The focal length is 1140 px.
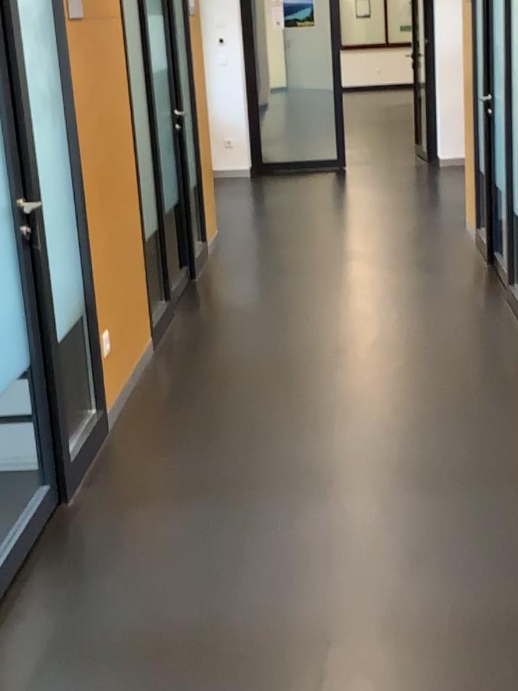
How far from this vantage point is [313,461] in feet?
13.3

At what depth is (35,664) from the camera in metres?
2.93

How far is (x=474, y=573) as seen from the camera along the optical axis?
10.4 ft

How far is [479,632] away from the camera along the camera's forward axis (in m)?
2.89

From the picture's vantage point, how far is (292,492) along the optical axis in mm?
3805

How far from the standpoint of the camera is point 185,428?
4.48 m

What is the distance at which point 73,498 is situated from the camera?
12.8ft
